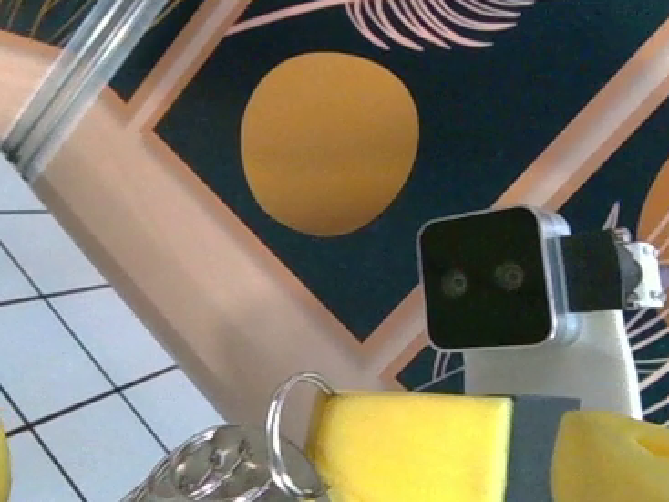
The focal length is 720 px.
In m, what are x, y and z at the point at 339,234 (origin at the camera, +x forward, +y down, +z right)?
(0.689, -0.016, 0.004)

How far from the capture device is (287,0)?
689 mm

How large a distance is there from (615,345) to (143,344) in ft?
1.603

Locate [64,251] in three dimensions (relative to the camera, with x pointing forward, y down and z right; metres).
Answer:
(0.653, 0.000, -0.250)

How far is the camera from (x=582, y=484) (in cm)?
9.3

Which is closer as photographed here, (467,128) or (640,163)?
(640,163)

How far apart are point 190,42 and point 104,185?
0.593 ft

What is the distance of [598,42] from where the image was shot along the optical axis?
2.001 ft

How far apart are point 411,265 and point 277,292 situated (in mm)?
134

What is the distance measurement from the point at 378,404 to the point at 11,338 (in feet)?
1.442

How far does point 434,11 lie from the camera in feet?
2.126

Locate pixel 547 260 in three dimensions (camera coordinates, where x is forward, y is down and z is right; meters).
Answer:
(0.215, 0.002, 0.061)

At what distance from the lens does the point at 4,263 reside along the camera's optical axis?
1.872ft

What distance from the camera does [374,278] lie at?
682 millimetres

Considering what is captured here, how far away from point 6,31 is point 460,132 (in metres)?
0.434

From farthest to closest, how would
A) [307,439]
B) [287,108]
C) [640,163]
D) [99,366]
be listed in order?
1. [287,108]
2. [640,163]
3. [99,366]
4. [307,439]

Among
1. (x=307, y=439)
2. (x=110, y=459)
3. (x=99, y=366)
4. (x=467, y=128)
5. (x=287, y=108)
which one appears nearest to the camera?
(x=307, y=439)

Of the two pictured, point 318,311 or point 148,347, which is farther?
point 318,311

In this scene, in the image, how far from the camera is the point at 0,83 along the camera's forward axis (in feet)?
2.256

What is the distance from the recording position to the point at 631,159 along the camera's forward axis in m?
0.611

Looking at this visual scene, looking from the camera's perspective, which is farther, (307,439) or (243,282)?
(243,282)

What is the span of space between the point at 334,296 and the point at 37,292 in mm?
270

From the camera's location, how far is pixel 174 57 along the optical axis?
2.396 feet
